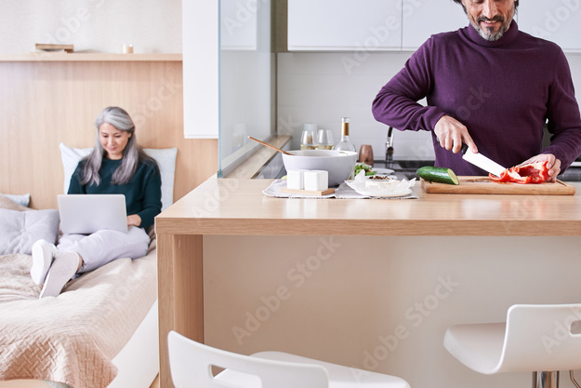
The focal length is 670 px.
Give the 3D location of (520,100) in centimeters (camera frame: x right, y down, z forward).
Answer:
(71, -29, 203)

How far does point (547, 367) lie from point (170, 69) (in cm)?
286

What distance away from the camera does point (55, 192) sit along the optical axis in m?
3.75

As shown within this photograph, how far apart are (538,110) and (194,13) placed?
1.85 m

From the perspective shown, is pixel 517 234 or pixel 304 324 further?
pixel 304 324

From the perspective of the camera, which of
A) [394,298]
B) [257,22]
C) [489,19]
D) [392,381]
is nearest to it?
[392,381]

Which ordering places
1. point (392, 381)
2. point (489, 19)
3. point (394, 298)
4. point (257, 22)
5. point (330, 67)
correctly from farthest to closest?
point (330, 67), point (257, 22), point (489, 19), point (394, 298), point (392, 381)

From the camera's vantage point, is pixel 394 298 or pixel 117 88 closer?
pixel 394 298

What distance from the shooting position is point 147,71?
3.65 m

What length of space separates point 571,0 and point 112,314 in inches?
98.8

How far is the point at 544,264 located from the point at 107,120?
236 centimetres

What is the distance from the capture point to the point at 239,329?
1662 mm

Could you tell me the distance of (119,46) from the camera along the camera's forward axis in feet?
12.0

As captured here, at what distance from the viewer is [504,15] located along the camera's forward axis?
78.2 inches

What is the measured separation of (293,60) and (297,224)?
245 centimetres

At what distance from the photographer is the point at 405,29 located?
3.27 m

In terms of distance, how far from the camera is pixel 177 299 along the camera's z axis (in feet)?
4.61

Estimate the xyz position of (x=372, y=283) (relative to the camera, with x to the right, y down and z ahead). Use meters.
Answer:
(0.20, 0.22, 1.64)

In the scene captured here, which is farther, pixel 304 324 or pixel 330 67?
pixel 330 67

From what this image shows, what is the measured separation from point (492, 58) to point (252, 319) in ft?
3.60

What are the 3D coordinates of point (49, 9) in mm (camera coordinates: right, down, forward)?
(-1285, -986, 3646)

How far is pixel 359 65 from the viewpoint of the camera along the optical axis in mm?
3614

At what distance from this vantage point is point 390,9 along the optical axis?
327cm
